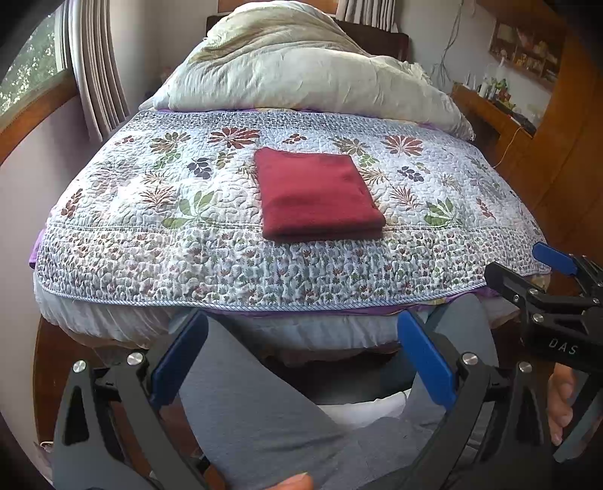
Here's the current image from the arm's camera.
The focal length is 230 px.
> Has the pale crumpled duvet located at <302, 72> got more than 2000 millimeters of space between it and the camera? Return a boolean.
False
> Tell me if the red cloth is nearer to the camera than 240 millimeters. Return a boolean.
False
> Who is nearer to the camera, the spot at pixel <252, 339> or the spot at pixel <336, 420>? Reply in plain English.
Between the spot at pixel <252, 339> and the spot at pixel <336, 420>, the one closer to the camera is the spot at pixel <336, 420>.
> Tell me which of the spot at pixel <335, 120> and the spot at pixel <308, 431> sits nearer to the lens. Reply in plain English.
Of the spot at pixel <308, 431> and the spot at pixel <335, 120>, the one nearer the lens is the spot at pixel <308, 431>.
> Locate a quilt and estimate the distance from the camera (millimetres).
<151, 211>, 420 millimeters
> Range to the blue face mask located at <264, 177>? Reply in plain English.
No blue face mask in view, so I can't say.
